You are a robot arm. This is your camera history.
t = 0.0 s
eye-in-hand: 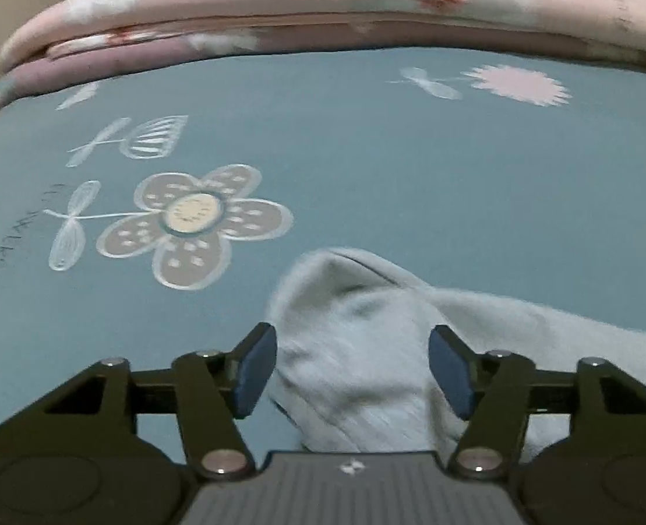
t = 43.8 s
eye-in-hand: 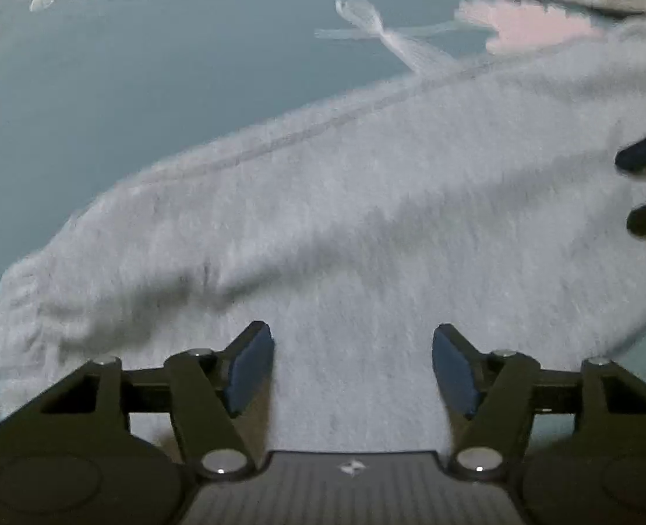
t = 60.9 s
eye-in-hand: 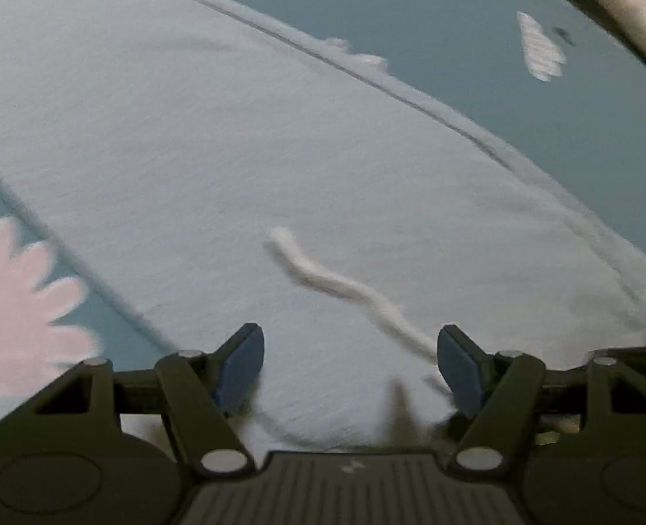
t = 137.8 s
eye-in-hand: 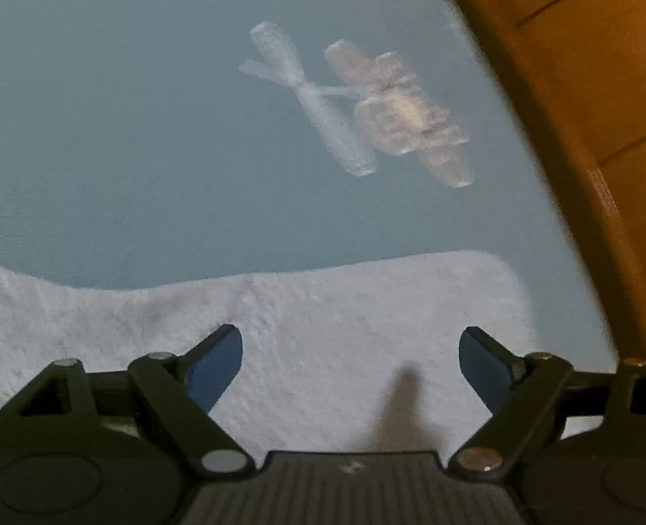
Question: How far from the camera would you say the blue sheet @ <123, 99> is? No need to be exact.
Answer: 17 cm

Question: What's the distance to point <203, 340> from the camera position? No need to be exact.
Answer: 12 cm

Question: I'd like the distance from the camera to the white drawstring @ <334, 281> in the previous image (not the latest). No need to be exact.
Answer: 24 cm

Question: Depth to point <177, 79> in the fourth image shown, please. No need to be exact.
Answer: 20 cm

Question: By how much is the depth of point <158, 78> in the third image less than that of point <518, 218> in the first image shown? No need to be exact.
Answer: 9 cm

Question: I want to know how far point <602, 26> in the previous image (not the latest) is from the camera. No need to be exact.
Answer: 57 cm

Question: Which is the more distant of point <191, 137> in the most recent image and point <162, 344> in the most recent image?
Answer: Point <191, 137> in the most recent image

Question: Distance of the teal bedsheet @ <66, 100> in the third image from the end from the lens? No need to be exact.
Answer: 24 cm

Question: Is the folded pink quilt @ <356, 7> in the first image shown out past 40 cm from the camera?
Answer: Yes

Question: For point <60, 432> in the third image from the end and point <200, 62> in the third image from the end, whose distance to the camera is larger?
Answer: Point <200, 62> in the third image from the end

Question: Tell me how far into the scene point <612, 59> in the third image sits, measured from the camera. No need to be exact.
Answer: 52 cm

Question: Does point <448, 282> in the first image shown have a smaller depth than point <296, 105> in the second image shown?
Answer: No

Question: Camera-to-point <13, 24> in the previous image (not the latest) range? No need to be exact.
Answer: 21 cm

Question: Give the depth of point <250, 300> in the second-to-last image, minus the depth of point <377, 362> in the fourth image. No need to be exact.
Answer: 4 cm

